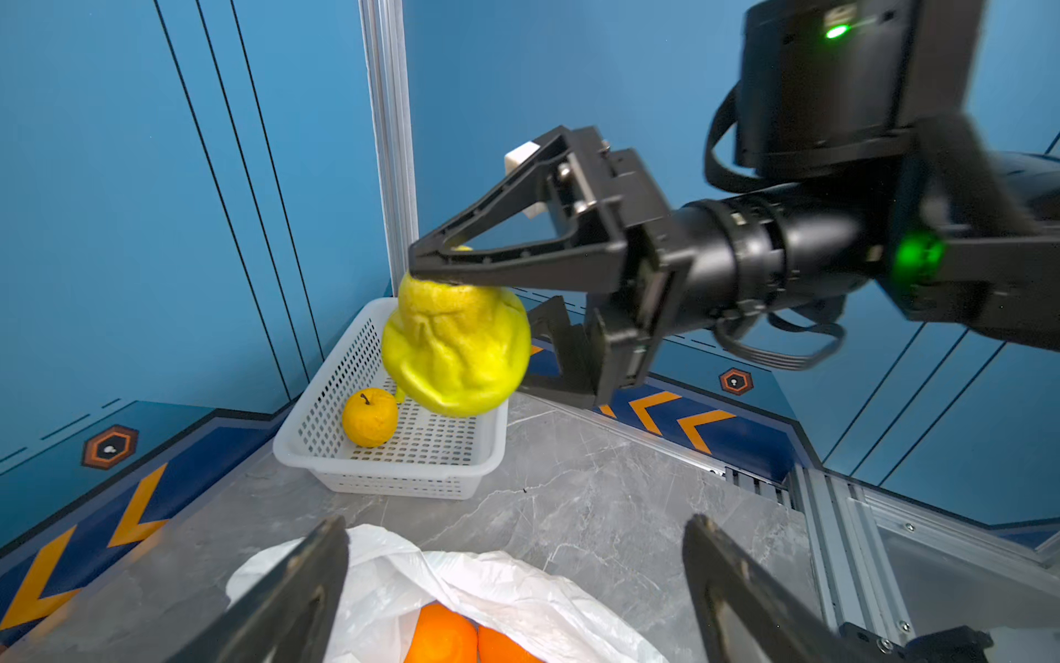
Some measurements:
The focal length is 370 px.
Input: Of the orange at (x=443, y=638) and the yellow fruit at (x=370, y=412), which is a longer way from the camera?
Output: yellow fruit
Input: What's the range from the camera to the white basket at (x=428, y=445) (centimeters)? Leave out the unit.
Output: 55.5
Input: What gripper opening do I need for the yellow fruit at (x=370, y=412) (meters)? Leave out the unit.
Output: 0.072
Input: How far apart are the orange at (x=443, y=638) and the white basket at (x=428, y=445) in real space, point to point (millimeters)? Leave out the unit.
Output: 259
